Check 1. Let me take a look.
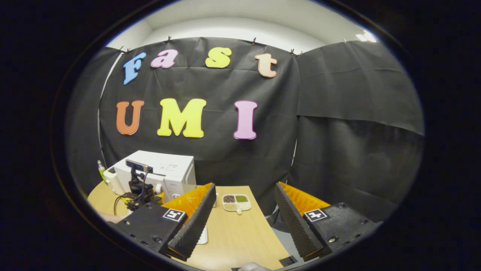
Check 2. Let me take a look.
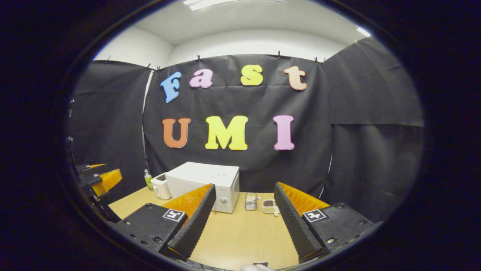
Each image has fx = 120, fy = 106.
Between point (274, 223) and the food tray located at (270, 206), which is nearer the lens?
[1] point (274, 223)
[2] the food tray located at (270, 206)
1

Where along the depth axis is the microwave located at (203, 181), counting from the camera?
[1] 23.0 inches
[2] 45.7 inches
1

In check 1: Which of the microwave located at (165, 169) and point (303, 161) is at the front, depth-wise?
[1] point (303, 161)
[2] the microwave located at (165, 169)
2

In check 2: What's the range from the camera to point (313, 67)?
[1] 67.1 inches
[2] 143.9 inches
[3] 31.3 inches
3

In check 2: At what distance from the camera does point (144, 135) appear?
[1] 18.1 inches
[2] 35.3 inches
2

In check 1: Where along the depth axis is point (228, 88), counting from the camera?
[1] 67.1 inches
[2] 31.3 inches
2

